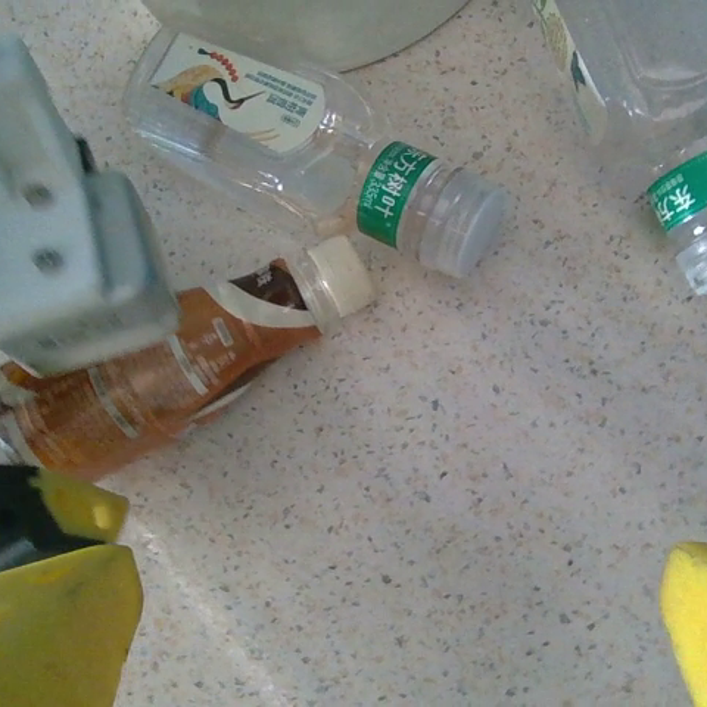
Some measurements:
[request] Relative to the gripper, how far over to the left or right is the labelled bottle at 81,423 (cm)? Use signs: + is right.
[reply] -11.7
[request] Would the hand remain short of the labelled bottle at 81,423 following a 18 cm forward move along its axis? True or false?
[reply] False.
